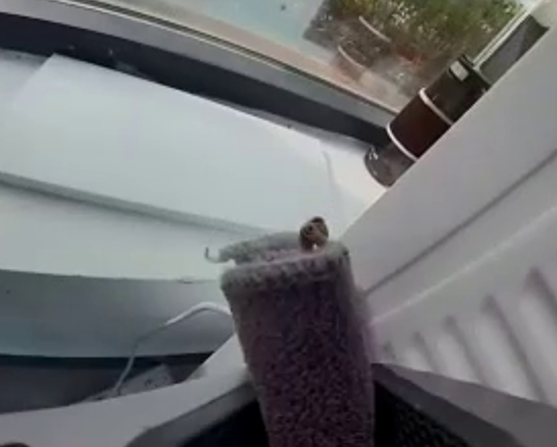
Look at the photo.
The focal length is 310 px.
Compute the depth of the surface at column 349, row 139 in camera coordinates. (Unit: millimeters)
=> 552
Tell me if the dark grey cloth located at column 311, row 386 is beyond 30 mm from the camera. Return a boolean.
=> True
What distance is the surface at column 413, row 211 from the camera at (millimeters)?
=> 94
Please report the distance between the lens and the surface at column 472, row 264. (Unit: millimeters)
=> 77
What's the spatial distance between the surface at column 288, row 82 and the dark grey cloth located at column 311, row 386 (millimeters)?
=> 482
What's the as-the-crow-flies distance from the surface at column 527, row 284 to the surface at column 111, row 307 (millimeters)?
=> 334
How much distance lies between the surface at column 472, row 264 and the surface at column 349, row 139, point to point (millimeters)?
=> 510
